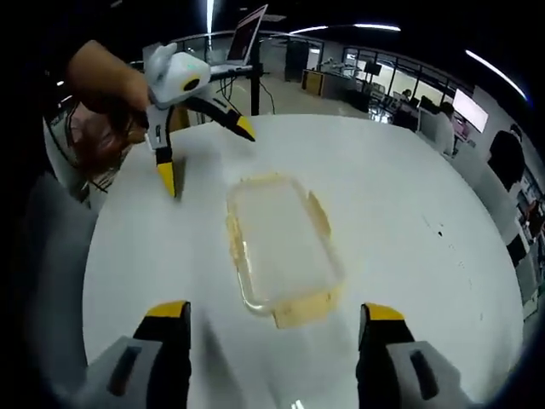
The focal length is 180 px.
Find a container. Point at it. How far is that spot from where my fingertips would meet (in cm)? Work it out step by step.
Where the fingertips would meet: at (288, 291), depth: about 12.8 cm
Container: at (276, 243), depth: about 20.5 cm
Ahead = object depth - fingertip depth = 20.5 - 12.8 = 7.7 cm
Right of the fingertips: about -0.8 cm
Down from the fingertips: about -2.7 cm
Distance = sqrt(ahead^2 + right^2 + down^2) = sqrt(7.7^2 + (-0.8)^2 + (-2.7)^2) = 8.2 cm
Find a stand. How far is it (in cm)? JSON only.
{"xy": [255, 90], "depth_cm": 61.1}
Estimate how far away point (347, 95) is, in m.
3.549
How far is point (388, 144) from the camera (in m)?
0.446
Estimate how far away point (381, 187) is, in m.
0.291
